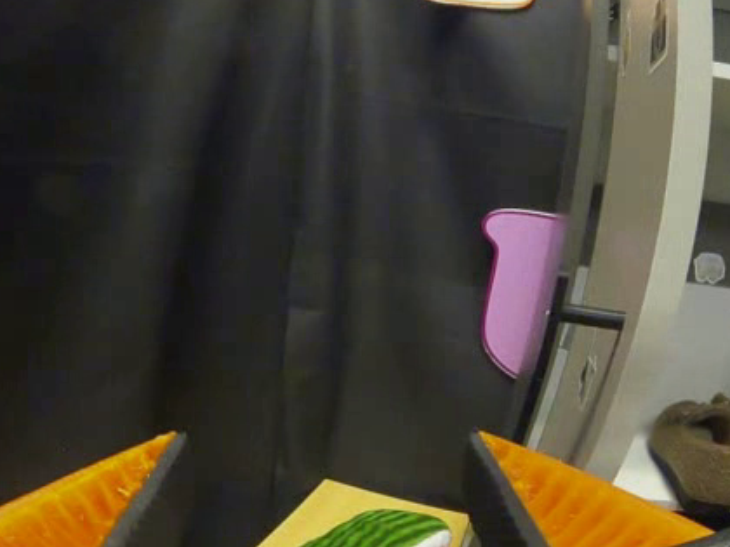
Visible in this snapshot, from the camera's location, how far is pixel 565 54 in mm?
699

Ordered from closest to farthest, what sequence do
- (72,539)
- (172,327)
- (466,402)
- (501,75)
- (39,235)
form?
(72,539) → (39,235) → (172,327) → (501,75) → (466,402)

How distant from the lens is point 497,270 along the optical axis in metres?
0.80

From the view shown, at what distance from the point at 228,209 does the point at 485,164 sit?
37.4cm

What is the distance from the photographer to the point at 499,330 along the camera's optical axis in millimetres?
822

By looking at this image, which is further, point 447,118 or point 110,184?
point 447,118

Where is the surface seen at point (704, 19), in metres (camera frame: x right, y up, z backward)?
(0.134, 0.104, -0.165)

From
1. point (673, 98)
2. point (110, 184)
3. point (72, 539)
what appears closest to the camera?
point (72, 539)

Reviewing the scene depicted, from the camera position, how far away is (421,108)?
0.78 metres

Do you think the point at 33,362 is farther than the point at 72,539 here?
Yes

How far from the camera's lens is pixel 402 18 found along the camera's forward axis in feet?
2.49

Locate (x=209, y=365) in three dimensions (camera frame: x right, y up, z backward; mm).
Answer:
(-196, -138, -683)

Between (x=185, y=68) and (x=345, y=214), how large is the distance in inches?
15.32

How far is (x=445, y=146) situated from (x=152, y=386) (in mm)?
545

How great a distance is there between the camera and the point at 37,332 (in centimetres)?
41.3

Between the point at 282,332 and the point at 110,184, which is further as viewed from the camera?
the point at 282,332

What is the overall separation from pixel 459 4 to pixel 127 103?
0.53 m

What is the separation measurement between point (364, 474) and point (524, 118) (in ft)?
2.38

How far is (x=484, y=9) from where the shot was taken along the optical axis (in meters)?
0.72

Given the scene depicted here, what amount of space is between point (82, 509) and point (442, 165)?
2.483ft

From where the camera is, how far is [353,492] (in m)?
0.95

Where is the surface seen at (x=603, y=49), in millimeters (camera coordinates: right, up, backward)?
(198, 199, -388)

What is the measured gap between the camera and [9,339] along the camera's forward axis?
383mm
